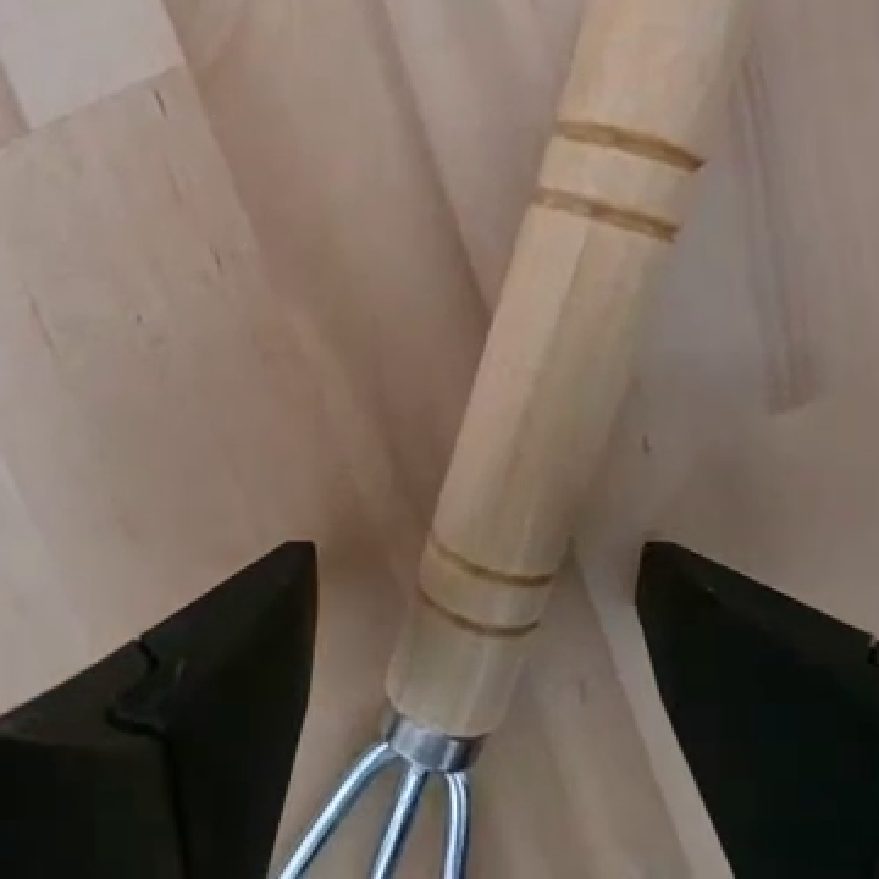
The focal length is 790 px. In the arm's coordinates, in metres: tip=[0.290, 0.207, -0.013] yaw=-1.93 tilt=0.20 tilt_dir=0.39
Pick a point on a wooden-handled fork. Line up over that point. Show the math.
Wooden-handled fork: pixel (531, 465)
Going straight down, the gripper lands at: (487, 584)
Offset right in the picture ≈ 0.005 m
Offset up in the picture ≈ 0.020 m
Picture right, in the arm's axes = (cos(yaw), sin(yaw)) = (cos(-1.93), sin(-1.93)) = (-0.352, -0.936)
Picture up, in the arm's axes = (-sin(yaw), cos(yaw)) = (0.936, -0.352)
Move = offset right · picture right + offset up · picture up = 0.005 · (-0.352, -0.936) + 0.020 · (0.936, -0.352) = (0.017, -0.012) m
Target = tip + move = (0.290, 0.207) + (0.017, -0.012) = (0.307, 0.195) m
Length of the move = √(0.017² + (-0.012)²) = 0.021 m
Lined up already (within 0.02 m)? 0.021 ≥ 0.02, so no
